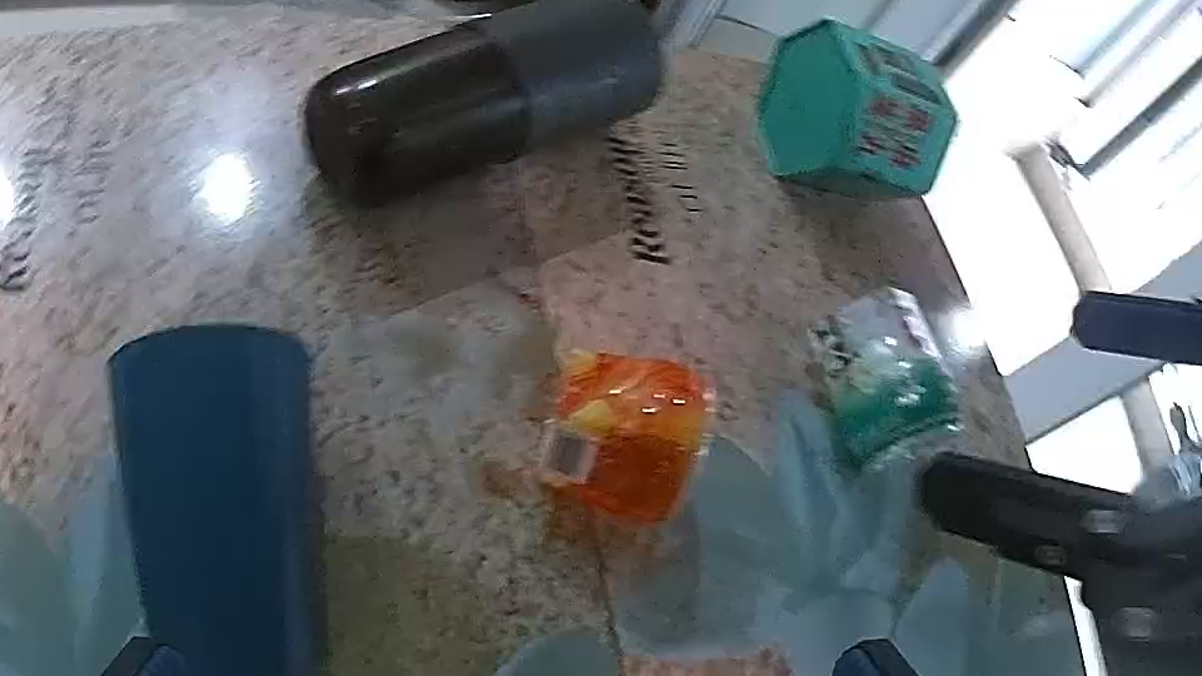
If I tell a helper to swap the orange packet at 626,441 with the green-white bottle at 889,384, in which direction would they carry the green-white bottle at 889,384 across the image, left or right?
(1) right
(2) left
2
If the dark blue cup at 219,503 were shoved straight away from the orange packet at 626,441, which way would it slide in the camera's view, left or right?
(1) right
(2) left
2
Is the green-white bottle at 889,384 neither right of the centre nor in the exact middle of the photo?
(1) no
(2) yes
1
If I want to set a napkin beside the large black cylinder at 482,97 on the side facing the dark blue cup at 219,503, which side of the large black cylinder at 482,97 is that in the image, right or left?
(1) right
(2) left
2
